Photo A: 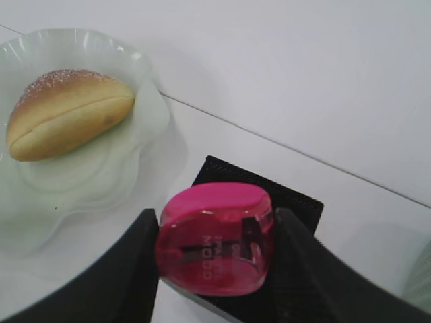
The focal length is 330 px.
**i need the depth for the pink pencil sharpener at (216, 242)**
~11 centimeters

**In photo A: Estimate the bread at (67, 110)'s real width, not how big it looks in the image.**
~7 centimeters

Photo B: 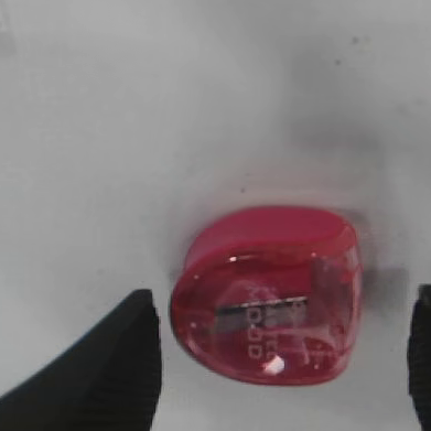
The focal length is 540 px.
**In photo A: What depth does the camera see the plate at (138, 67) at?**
~33 centimeters

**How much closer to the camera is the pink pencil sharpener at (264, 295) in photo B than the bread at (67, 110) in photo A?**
18 centimeters

